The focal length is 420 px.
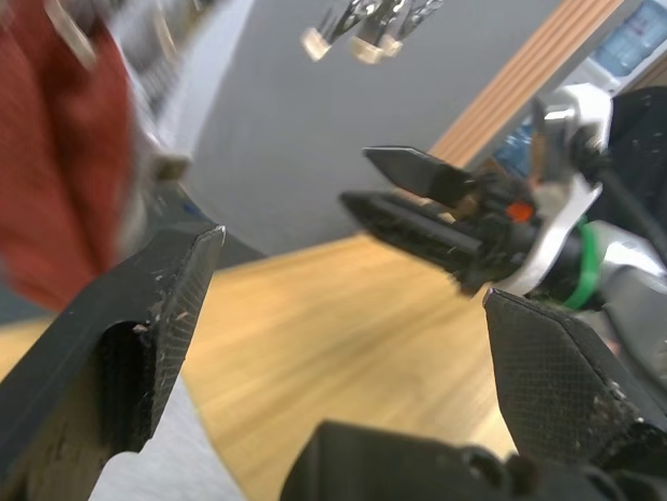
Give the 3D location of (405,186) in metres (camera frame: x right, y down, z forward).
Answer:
(0.049, -0.043, 0.289)

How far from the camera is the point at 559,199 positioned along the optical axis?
228 mm

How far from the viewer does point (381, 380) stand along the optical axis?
37.4cm

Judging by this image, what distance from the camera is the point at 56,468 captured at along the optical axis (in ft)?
0.190

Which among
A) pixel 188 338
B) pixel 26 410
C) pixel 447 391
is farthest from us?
pixel 447 391

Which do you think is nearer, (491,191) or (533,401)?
(533,401)

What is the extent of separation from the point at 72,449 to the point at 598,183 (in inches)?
9.34

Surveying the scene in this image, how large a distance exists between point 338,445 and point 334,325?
1.168ft

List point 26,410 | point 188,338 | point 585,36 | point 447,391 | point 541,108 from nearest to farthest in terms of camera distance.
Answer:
point 26,410
point 188,338
point 541,108
point 447,391
point 585,36

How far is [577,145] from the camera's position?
8.32 inches

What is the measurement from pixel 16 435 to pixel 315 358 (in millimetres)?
331

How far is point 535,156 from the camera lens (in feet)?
0.741

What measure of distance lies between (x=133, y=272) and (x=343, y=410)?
304 mm

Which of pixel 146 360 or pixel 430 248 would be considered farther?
pixel 430 248

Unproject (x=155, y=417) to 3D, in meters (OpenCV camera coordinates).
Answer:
(-0.030, 0.028, 0.071)

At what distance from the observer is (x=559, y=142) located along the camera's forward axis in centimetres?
21.3

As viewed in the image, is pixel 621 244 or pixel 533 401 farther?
pixel 621 244

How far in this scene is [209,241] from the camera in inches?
3.46

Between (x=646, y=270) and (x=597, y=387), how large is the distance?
0.224 metres

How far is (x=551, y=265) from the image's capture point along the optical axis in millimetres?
242

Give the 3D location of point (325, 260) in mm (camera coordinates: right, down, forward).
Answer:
(-9, 11, 466)

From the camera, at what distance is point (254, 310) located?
396mm
